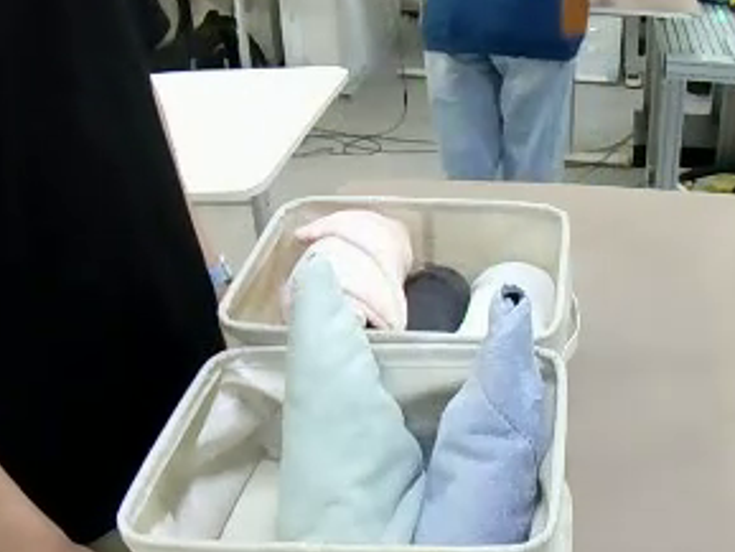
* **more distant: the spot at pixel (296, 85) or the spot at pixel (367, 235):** spot at pixel (296, 85)
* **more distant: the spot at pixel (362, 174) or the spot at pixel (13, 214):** spot at pixel (362, 174)
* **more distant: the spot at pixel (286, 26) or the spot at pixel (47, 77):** spot at pixel (286, 26)
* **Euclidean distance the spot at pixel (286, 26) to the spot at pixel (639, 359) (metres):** 3.415
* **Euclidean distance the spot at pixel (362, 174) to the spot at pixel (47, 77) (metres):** 3.006
